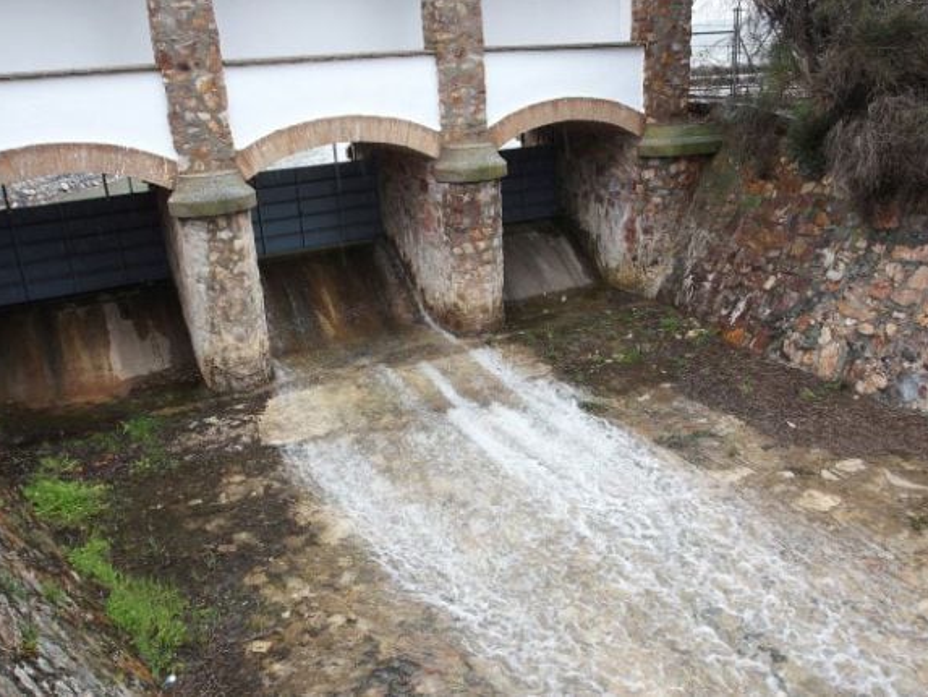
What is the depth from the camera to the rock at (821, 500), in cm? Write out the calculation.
Edges: (800, 495), (839, 506)
Physical size parallel to the image plane ~ 31.1 cm
Size in pixels = sqrt((839 - 800)**2 + (506 - 495)**2) = 41 px
Focal length ~ 800 px
Depth = focal length * physical size / size in pixels = 800 * 31.1 / 41 = 606.8 cm
